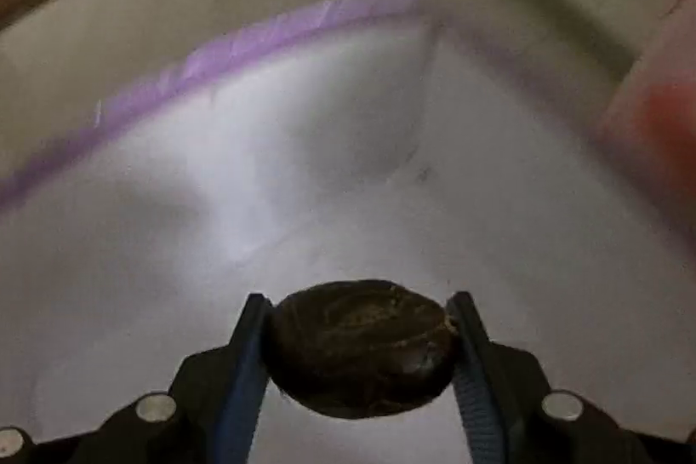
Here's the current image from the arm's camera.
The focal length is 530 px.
**Question:** Please report the distance between the lens and the dark wrinkled fruit at column 352, row 347. (Unit: millimeters)
**Answer:** 100

**Question:** is the dark wrinkled fruit at column 352, row 347 thinner than 96 mm across
Answer yes or no.
**Answer:** Yes

